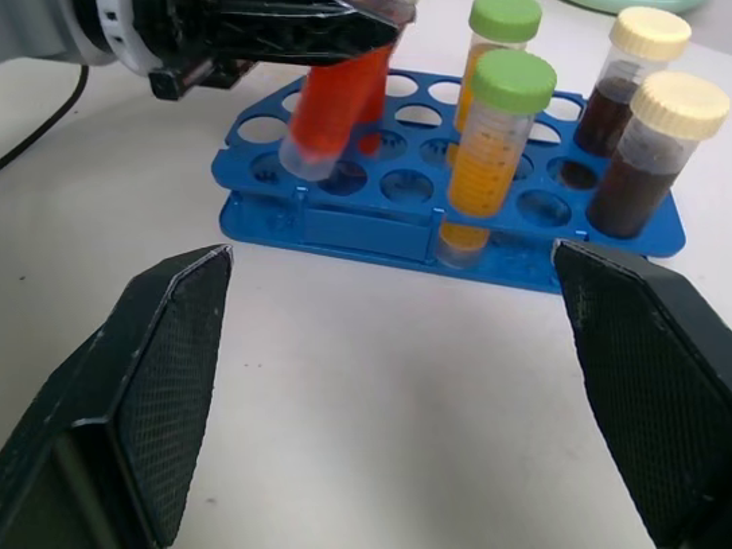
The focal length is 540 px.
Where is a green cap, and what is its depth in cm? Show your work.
Pixel: (513, 81)
Opposite edges: (475, 68), (551, 93)
Apparent span = sqrt((551 - 475)^2 + (93 - 68)^2) = 80 px
True span ≈ 3.1 cm
Distance = focal length * true span / apparent span = 540 * 3.1 / 80 = 20.9 cm
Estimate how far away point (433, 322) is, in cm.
26.1
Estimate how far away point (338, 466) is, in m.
0.213
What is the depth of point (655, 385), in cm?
6.9
